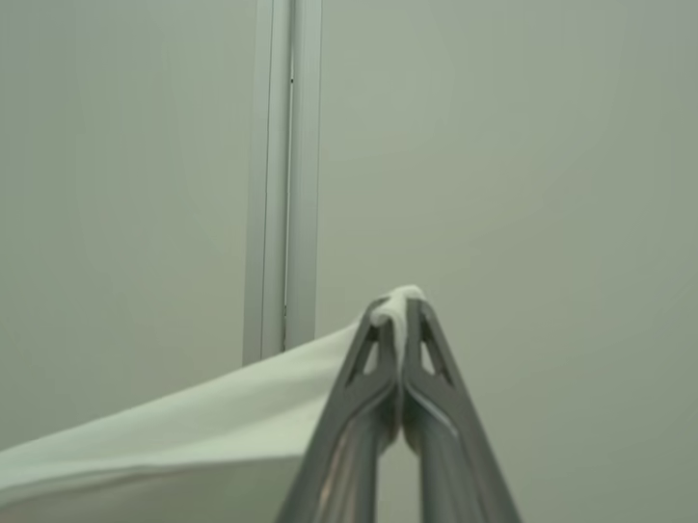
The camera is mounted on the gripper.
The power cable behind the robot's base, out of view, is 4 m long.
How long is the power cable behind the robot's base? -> 4 m
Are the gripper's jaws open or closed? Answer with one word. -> Closed
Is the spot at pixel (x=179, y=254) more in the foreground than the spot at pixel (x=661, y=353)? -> no
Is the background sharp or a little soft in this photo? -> A little soft
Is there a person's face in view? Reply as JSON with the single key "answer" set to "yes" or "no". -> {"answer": "no"}
